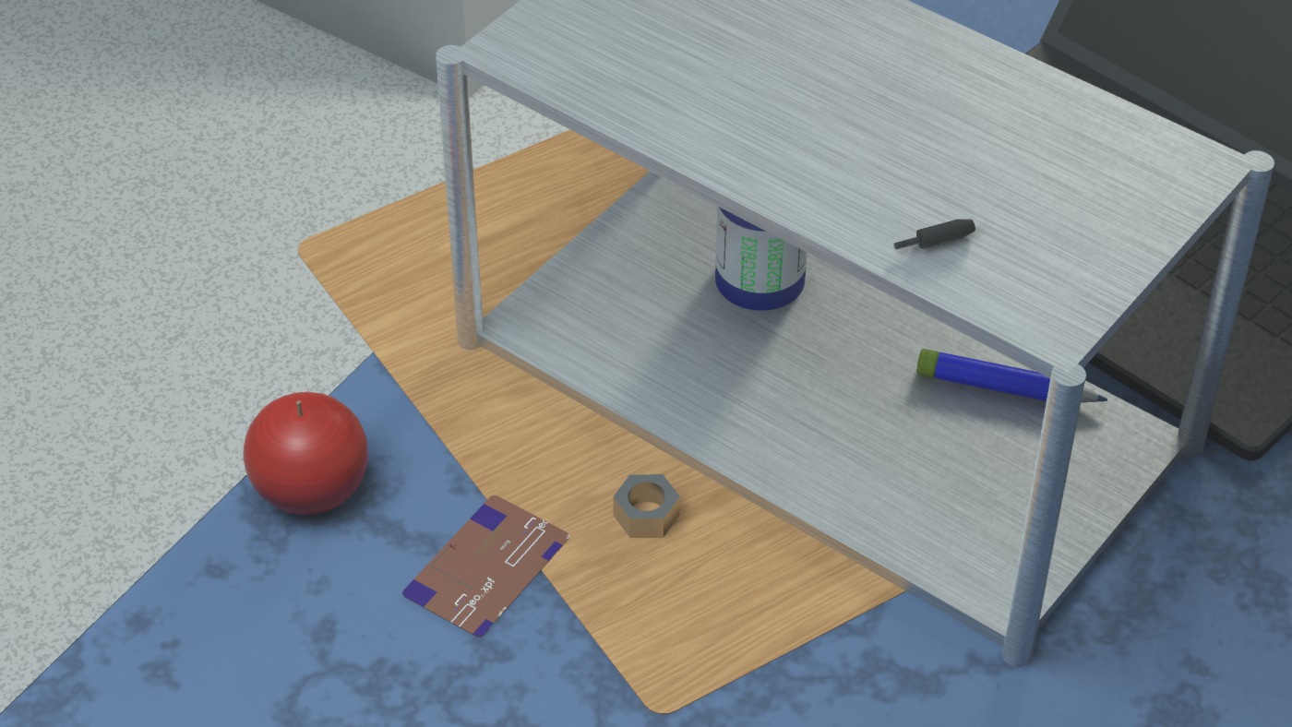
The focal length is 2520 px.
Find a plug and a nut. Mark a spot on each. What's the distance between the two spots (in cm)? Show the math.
Plug: pixel (939, 233), depth ≈ 123.4 cm
Nut: pixel (646, 493), depth ≈ 140.9 cm
Gap in the image plane ≈ 19.8 cm
Depth gap = 140.9 − 123.4 = 17.5 cm
Total distance = √(gap in the image plane² + depth gap²) = √(19.8² + 17.5²) = 26.4 cm
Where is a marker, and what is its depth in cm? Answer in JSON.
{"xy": [989, 375], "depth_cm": 145.1}
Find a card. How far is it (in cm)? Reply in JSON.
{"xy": [485, 566], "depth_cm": 138.2}
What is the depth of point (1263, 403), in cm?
145.2
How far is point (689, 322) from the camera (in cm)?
149.8
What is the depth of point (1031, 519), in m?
1.25
